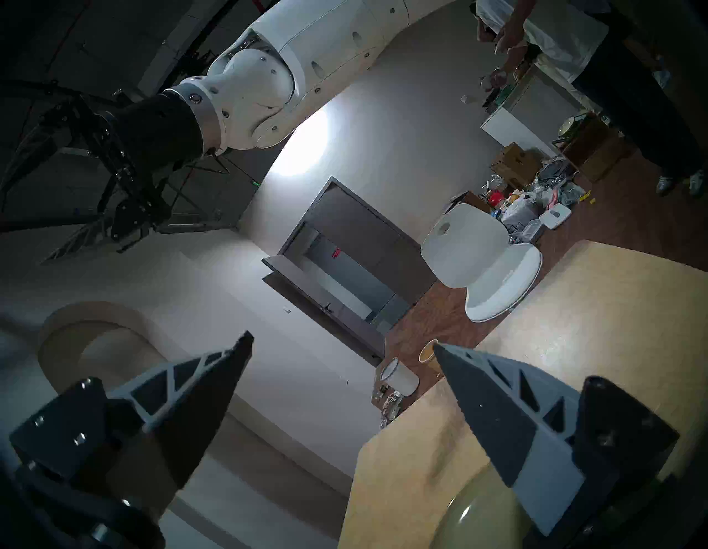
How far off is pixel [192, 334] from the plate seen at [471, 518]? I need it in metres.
2.00
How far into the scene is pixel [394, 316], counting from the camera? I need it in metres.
4.75
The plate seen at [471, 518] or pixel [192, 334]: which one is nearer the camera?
plate seen at [471, 518]
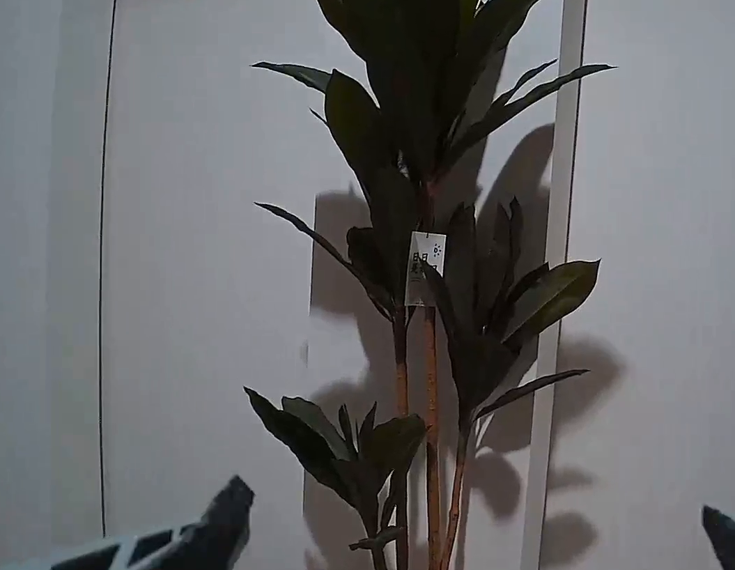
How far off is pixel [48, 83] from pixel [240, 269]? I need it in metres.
0.68
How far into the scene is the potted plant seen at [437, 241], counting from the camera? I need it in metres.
1.15
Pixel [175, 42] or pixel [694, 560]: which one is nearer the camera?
pixel [694, 560]
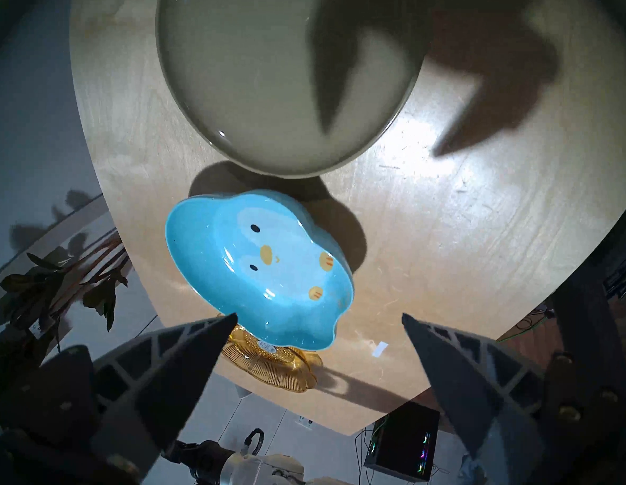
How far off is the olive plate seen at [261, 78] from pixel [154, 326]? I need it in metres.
2.58
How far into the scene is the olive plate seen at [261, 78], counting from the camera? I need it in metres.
0.19
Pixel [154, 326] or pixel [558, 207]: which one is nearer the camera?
pixel [558, 207]
